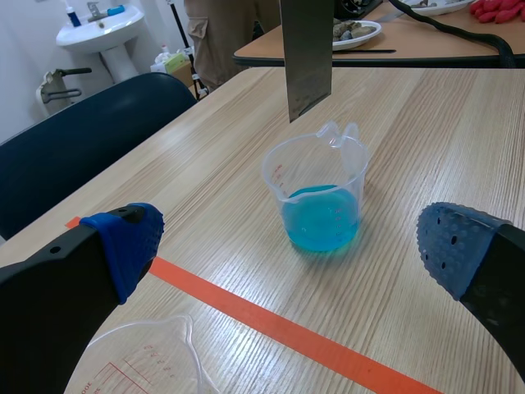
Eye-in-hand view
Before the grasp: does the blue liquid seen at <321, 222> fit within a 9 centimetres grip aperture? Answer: Yep
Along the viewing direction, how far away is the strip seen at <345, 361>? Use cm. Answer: 23.5 centimetres
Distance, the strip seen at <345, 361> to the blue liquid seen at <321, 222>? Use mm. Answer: 109 millimetres
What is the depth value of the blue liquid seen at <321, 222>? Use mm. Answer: 277 millimetres
